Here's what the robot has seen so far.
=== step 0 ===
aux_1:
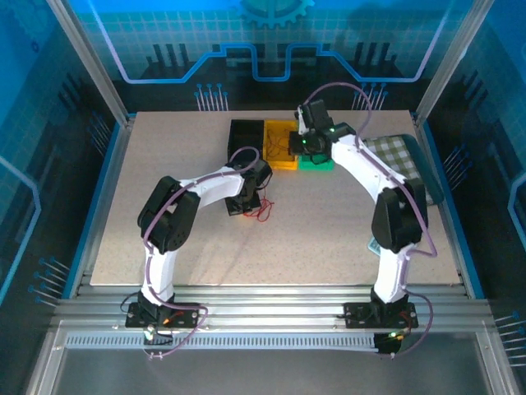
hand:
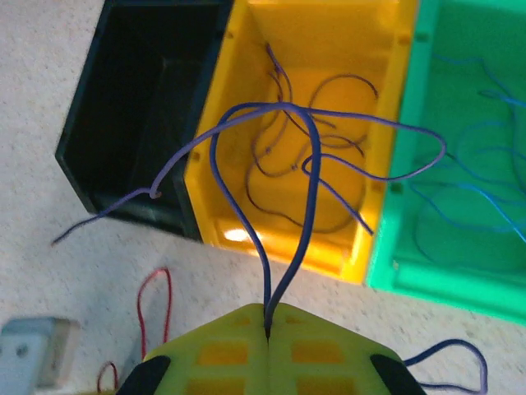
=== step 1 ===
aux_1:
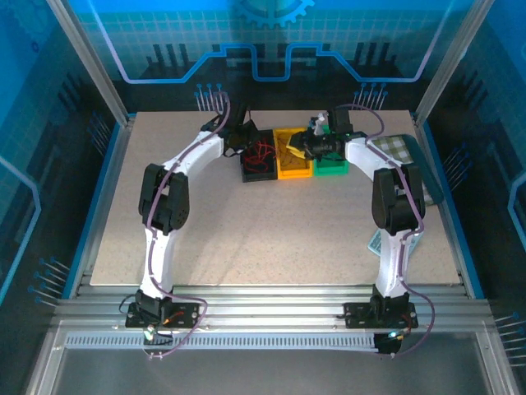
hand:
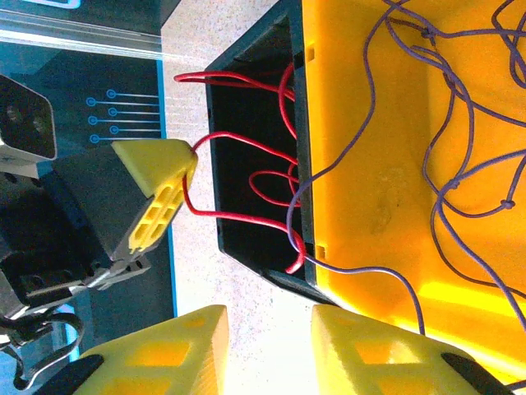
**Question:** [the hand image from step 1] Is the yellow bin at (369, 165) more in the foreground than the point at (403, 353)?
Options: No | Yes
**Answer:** No

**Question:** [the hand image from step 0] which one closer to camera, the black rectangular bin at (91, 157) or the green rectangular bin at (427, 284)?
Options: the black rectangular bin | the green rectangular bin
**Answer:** the green rectangular bin

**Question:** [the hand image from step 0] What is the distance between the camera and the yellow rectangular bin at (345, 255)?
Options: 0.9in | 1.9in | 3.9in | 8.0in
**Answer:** 8.0in

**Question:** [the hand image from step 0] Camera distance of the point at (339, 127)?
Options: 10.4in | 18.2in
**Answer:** 10.4in

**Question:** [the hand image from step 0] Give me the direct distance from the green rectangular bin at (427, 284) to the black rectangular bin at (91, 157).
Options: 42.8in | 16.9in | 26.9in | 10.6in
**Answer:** 10.6in

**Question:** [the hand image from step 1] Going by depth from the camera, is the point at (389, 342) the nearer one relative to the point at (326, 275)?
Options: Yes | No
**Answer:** Yes

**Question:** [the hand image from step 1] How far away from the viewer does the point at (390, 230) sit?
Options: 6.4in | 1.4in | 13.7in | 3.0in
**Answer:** 6.4in

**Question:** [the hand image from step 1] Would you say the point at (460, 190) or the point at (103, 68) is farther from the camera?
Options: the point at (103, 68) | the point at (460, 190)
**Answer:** the point at (103, 68)

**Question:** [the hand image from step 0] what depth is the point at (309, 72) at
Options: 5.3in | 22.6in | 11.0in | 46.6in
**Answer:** 11.0in

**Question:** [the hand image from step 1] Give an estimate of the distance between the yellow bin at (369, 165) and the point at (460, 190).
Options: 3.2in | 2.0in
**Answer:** 2.0in

